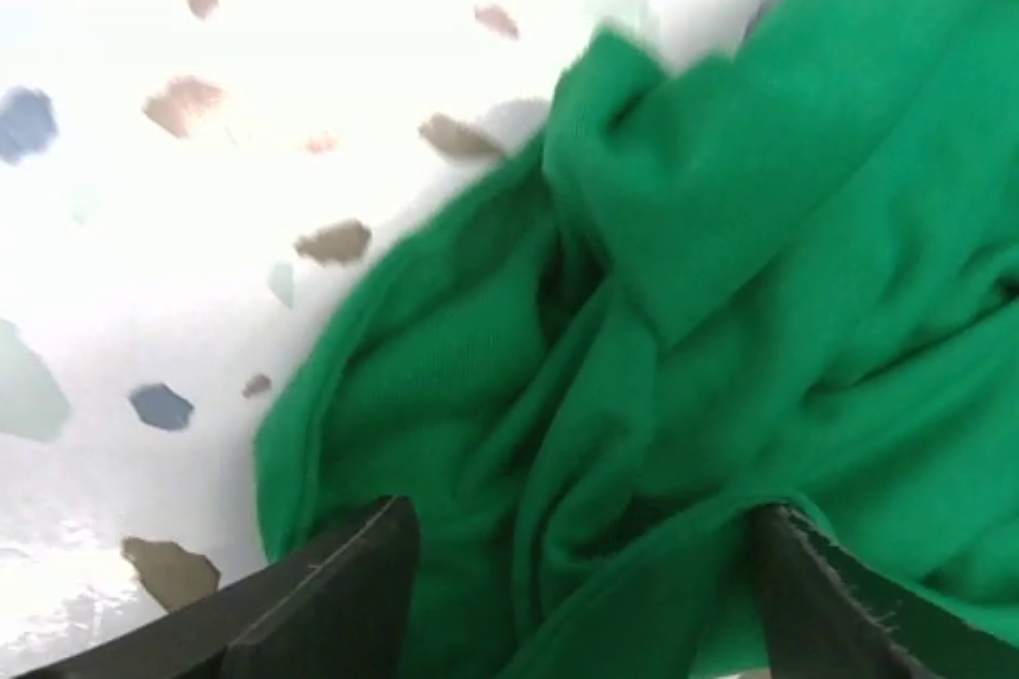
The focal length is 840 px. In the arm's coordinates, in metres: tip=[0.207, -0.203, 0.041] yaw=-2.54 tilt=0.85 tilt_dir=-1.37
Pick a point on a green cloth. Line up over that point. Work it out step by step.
Green cloth: at (932, 268)
Where the gripper would land: (580, 517)
Offset right in the image ≈ 0.070 m
Offset up in the image ≈ 0.045 m
Image right, in the arm's axes = (cos(yaw), sin(yaw)) = (cos(-2.54), sin(-2.54)) = (-0.824, -0.566)
Image up, in the arm's axes = (-sin(yaw), cos(yaw)) = (0.566, -0.824)
Move = offset right · image right + offset up · image up = 0.070 · (-0.824, -0.566) + 0.045 · (0.566, -0.824) = (-0.032, -0.077) m
Goal = tip + move = (0.207, -0.203) + (-0.032, -0.077) = (0.175, -0.280) m
Length of the move = √((-0.032)² + (-0.077)²) = 0.083 m
Lined up before the move (within 0.02 m)? 0.083 ≥ 0.02, so no
